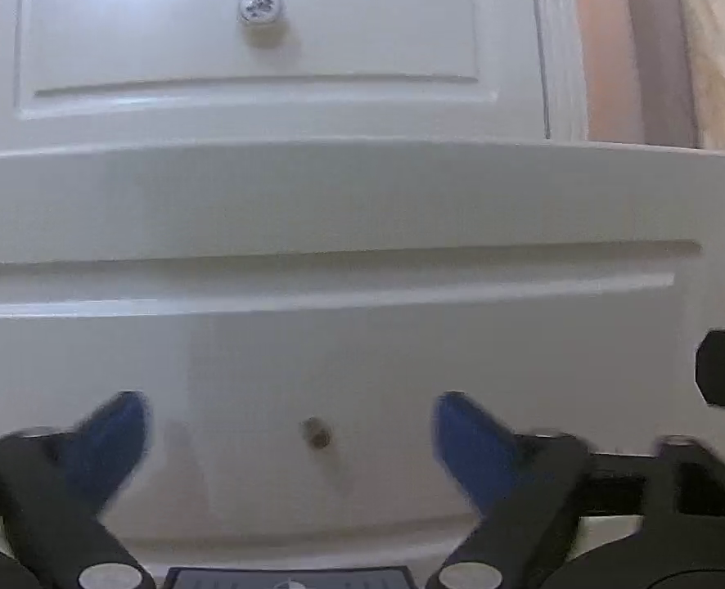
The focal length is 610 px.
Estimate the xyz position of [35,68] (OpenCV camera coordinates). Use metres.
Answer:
(-0.303, -0.210, 0.488)

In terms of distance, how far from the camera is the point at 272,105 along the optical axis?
55.6 cm

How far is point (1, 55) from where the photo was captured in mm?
475

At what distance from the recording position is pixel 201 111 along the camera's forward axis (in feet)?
1.769

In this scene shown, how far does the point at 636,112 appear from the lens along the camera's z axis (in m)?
1.437

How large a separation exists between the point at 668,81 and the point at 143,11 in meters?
1.379

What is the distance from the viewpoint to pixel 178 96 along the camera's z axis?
532 millimetres

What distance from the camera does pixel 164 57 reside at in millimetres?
521

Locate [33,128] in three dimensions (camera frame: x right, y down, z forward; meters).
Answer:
(-0.304, -0.152, 0.499)

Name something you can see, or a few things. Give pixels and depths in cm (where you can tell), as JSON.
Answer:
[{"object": "top drawer", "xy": [252, 21], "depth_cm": 53.2}, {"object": "small stub", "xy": [315, 432]}]

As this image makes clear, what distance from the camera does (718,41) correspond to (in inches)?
56.66

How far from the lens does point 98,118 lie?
51.4 cm
